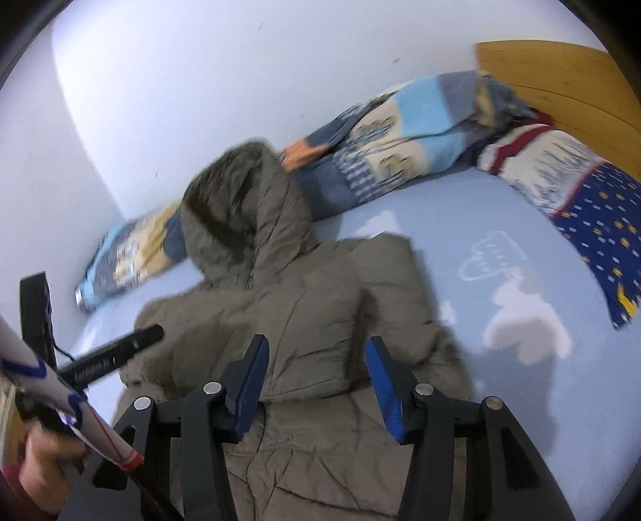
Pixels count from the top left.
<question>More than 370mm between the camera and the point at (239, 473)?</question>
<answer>no</answer>
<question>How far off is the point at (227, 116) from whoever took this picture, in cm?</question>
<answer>Depth: 80.0cm.</answer>
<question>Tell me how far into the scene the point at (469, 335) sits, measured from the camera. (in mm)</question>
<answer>Around 238mm.</answer>
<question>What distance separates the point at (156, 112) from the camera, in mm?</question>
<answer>It's 726mm away.</answer>
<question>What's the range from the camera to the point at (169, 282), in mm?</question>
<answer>The camera is 604mm from the point at (169, 282).</answer>
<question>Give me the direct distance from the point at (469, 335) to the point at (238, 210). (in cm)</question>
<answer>It's about 48.2cm.</answer>
